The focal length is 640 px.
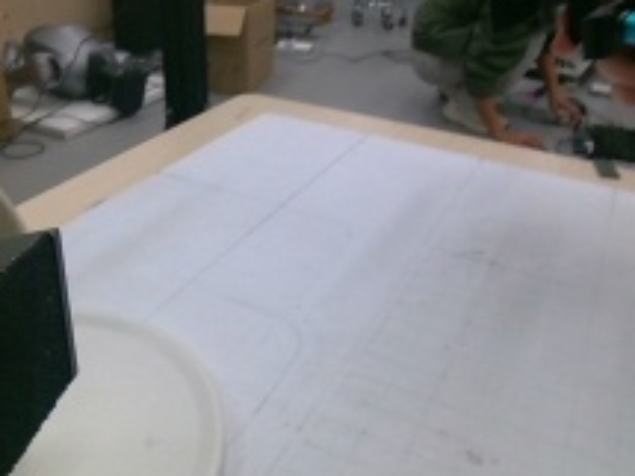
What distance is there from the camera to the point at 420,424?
339 millimetres

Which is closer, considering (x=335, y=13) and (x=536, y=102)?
(x=536, y=102)

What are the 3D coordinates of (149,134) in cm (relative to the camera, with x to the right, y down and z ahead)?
(-61.1, -37.6, 231.3)

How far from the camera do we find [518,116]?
2.646 m

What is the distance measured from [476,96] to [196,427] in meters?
2.300

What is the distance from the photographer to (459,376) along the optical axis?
37.2 cm

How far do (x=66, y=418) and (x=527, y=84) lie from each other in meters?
2.756

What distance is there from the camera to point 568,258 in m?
0.493

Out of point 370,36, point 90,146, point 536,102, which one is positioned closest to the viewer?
point 90,146

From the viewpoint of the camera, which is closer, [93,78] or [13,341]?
[13,341]

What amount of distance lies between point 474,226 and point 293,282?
17.3cm

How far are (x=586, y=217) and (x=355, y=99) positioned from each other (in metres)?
2.287

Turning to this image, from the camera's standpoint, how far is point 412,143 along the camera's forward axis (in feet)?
2.222

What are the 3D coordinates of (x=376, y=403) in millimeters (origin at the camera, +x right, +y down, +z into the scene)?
(32, 90, 351)

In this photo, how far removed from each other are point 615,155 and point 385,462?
2.316 meters

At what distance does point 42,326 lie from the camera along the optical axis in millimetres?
89

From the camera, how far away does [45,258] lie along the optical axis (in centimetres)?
9.0

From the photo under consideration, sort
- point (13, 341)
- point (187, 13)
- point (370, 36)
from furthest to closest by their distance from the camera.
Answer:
point (370, 36)
point (187, 13)
point (13, 341)

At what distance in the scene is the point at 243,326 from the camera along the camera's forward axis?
0.402 meters

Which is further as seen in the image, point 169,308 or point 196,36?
point 196,36

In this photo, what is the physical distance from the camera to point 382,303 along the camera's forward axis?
1.411 feet

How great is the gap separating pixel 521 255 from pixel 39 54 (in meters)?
2.378

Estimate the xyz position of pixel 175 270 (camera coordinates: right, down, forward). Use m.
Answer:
(-0.100, 0.023, 0.453)
